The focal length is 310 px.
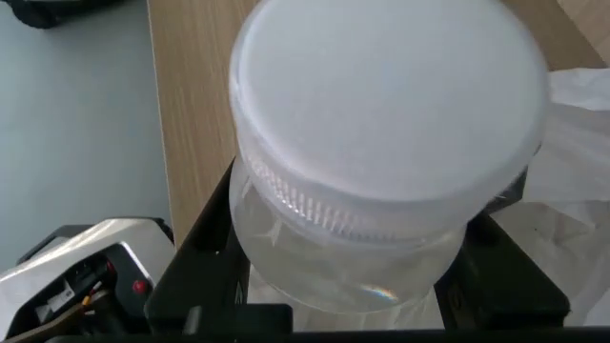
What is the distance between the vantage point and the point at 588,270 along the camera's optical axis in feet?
0.722

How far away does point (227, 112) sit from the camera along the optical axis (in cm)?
33.1

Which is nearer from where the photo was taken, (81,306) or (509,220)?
(509,220)

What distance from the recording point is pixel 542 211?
26.3 cm

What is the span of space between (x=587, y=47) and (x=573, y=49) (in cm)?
1.3

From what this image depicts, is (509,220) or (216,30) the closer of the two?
(509,220)

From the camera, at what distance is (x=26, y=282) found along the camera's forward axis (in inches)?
27.67

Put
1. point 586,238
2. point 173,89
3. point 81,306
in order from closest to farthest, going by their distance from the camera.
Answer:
point 586,238, point 173,89, point 81,306

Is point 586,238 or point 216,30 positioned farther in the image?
point 216,30

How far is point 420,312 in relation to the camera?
0.244 m

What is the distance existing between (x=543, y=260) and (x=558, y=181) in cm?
6.5

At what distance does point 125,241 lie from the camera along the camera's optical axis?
75.4 cm

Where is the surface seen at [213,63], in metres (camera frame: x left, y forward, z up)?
(0.104, 0.358, 0.123)

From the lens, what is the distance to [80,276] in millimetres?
759

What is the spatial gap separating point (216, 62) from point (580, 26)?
401mm

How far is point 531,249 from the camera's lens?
0.257 meters

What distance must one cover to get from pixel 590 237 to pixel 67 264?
37.27 inches

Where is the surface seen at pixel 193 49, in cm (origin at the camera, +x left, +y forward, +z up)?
(13.0, 36.9, 14.4)

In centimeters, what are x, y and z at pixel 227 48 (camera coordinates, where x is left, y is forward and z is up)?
(9.0, 36.6, 14.4)

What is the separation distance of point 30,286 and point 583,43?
1078 millimetres

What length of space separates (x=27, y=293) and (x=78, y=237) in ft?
0.492

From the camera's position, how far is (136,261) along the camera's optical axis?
0.739 meters

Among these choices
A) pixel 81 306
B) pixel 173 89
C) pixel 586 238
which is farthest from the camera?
pixel 81 306
